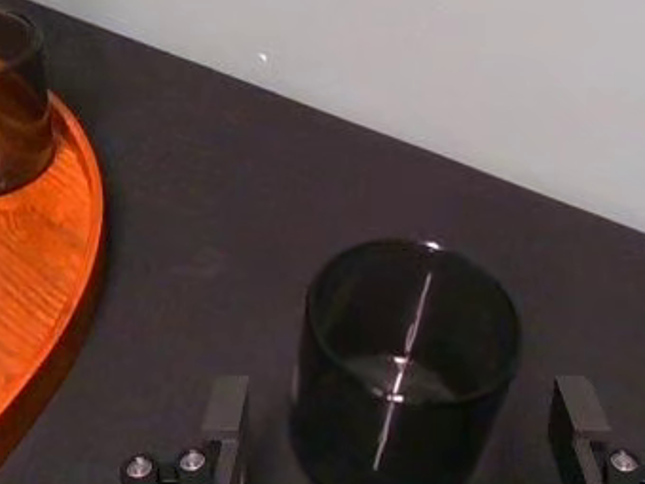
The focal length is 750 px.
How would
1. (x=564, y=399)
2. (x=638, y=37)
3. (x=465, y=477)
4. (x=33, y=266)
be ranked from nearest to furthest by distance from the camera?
(x=564, y=399) < (x=465, y=477) < (x=33, y=266) < (x=638, y=37)

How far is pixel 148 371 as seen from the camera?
10.82 inches

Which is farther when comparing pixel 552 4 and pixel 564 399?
pixel 552 4

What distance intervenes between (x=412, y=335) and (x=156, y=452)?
9.5 centimetres

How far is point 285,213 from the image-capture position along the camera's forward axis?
1.148 ft

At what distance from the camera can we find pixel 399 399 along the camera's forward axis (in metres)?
0.20

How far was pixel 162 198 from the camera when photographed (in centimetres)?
34.9

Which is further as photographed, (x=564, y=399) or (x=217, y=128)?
(x=217, y=128)

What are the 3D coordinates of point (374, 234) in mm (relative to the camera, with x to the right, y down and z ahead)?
(24, -4, 346)

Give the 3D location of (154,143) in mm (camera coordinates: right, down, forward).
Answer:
(-84, -50, 381)

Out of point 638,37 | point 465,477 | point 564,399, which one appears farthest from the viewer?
point 638,37

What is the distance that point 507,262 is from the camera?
34.1cm

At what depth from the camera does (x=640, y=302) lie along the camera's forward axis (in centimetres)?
33.0

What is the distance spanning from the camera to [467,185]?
38.4cm

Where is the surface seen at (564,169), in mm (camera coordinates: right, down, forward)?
(127, -38, 384)

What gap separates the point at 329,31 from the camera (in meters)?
0.40

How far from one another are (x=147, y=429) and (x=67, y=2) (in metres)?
0.33

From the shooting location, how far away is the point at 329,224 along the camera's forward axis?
347mm

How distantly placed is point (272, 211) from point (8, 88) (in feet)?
0.40

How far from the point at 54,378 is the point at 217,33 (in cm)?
24.8

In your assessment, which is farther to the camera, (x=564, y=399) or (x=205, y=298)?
(x=205, y=298)

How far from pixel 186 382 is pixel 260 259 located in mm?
70

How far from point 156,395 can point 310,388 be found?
6.5cm
